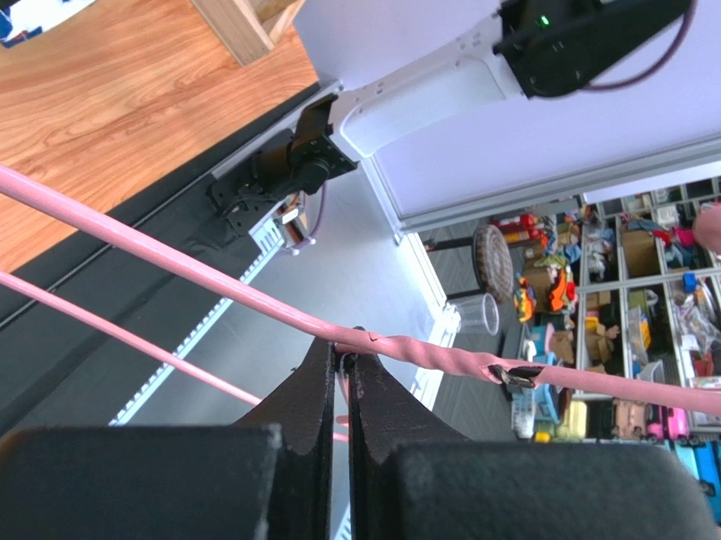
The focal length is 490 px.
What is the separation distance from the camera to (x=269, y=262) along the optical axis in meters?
0.623

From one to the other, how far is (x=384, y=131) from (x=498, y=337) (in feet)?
11.463

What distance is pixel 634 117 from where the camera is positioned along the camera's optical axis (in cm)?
71.7

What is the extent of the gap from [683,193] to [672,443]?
3006mm

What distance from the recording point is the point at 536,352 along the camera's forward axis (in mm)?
4038

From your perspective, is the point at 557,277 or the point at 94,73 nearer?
the point at 94,73

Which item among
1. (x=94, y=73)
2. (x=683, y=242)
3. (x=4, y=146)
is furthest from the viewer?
(x=683, y=242)

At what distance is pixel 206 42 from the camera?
1.950 ft

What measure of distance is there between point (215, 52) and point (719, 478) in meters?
3.934

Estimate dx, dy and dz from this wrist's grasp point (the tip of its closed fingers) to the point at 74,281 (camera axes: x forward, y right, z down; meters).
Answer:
(0.263, -0.243, -0.010)

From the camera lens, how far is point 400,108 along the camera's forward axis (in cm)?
47.5

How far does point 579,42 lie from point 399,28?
45.0 centimetres

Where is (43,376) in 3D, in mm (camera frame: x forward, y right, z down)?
(376, -253, 85)

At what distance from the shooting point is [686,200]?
5.191 metres

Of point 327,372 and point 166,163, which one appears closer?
point 327,372

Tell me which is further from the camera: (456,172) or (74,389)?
(456,172)

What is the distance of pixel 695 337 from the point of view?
409.5 cm

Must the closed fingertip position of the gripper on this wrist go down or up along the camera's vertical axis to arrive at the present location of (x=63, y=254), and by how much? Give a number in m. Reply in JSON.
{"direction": "up", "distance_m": 0.034}

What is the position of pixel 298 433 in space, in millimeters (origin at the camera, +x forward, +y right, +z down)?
(72, -9, 24)

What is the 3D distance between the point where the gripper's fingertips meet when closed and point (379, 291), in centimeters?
69.5

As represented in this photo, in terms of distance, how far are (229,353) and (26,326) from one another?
210mm

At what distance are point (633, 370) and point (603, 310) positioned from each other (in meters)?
0.669

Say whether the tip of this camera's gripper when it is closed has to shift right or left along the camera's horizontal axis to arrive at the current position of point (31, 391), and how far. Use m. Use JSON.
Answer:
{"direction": "left", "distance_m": 0.251}

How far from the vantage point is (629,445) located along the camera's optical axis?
0.034 meters

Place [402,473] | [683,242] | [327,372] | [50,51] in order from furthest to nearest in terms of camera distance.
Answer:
[683,242]
[50,51]
[327,372]
[402,473]

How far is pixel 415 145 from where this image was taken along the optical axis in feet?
2.798

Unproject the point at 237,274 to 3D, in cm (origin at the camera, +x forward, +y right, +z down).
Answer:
(57.2, -14.5, 0.5)
